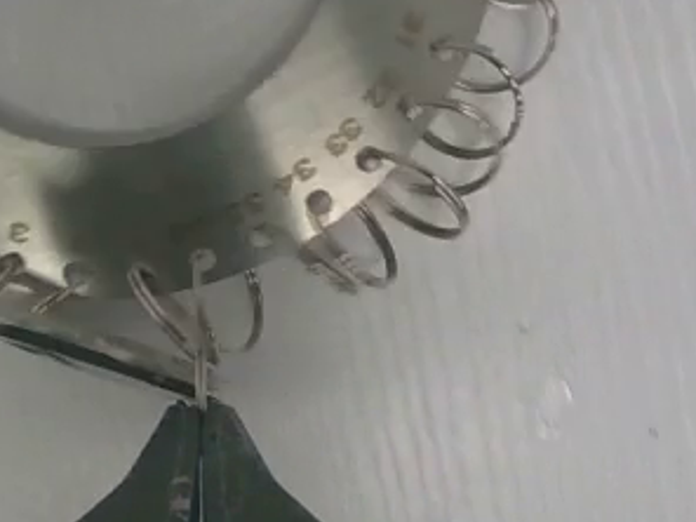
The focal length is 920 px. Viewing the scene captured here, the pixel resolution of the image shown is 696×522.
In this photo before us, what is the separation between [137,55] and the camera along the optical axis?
0.171m

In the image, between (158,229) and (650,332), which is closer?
(158,229)

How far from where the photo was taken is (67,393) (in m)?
0.180

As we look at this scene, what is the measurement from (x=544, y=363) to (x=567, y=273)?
0.019 metres

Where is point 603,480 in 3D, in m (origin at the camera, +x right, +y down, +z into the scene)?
(0.052, 0.046, 0.197)

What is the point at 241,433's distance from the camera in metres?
0.127

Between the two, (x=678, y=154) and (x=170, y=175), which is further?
(x=678, y=154)

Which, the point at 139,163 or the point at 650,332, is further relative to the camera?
the point at 650,332

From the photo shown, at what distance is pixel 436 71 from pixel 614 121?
3.8cm

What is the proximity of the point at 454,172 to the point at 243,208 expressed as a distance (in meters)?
0.042

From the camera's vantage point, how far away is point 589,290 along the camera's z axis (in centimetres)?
18.9

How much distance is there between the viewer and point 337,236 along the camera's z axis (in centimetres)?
17.7

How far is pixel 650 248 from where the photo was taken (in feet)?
0.621

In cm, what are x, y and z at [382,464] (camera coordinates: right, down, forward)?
(0.7, 4.2, 19.1)

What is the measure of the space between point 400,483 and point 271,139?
0.251ft

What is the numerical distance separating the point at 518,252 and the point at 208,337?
6.3 centimetres

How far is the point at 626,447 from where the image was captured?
0.196m

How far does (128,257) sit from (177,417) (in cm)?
4.2

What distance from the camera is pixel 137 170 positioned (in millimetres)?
164

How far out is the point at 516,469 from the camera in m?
0.194

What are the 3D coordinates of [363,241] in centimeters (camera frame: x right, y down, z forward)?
(0.2, -0.4, 17.9)
